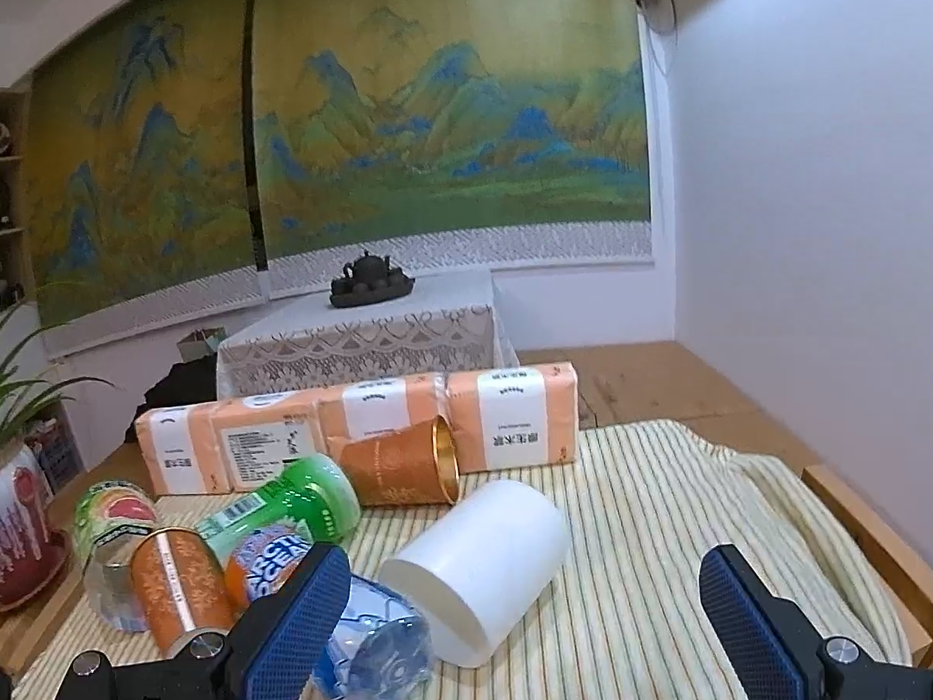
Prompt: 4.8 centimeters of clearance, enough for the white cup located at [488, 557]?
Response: no

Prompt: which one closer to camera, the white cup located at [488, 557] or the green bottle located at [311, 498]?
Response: white cup

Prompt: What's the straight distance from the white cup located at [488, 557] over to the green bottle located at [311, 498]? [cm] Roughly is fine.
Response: 15

